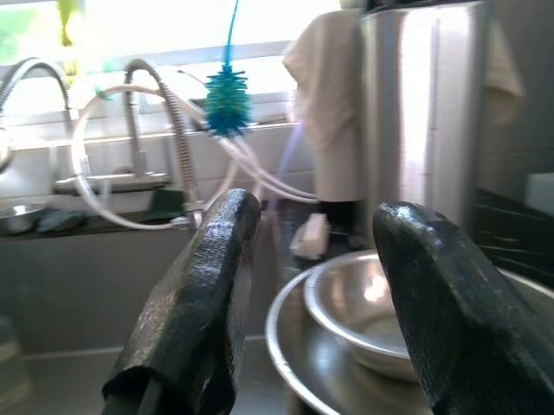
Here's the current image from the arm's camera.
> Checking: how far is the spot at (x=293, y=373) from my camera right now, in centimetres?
17.8 centimetres
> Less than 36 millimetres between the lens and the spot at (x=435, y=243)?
No
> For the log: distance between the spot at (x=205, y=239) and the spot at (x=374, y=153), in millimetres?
298 millimetres
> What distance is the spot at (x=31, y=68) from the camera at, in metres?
0.432 metres
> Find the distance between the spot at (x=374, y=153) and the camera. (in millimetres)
339 millimetres
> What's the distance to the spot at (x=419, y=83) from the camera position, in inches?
11.8 inches
